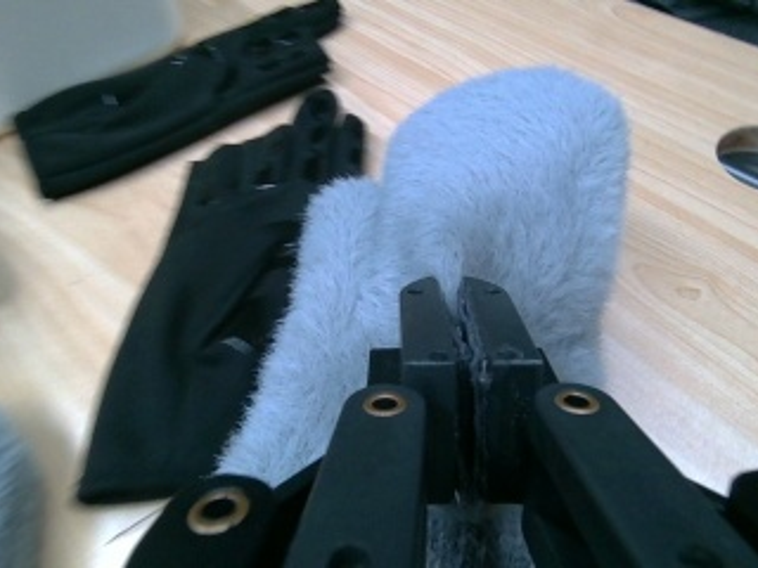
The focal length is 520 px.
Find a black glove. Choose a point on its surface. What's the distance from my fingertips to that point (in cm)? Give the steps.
Where the fingertips would meet: at (447, 313), depth: about 11.2 cm
Black glove: at (112, 124), depth: about 29.4 cm
Forward = object depth - fingertip depth = 29.4 - 11.2 = 18.2 cm
Right of the fingertips: about -17.8 cm
Down from the fingertips: about -9.8 cm
Straight-line distance = sqrt(forward^2 + right^2 + down^2) = sqrt(18.2^2 + (-17.8)^2 + (-9.8)^2) = 27.3 cm
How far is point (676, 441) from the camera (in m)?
0.181
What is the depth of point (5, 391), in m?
0.214
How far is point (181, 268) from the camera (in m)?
0.221
